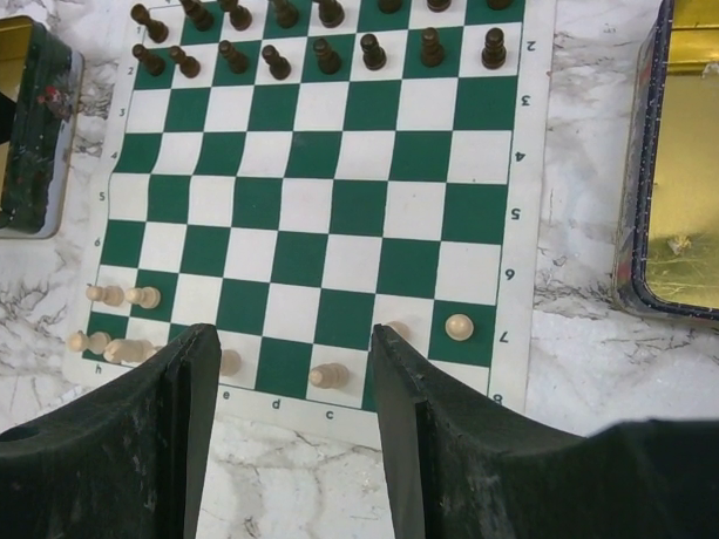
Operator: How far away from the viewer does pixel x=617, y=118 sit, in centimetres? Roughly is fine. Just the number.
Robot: 32
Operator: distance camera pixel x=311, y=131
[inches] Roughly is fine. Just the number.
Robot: 14
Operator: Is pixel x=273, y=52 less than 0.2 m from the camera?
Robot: No
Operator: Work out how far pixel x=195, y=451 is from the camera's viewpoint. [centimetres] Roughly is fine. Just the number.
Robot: 11
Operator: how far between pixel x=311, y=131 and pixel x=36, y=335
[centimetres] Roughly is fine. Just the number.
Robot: 27
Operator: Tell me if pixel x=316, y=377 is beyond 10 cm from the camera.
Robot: Yes
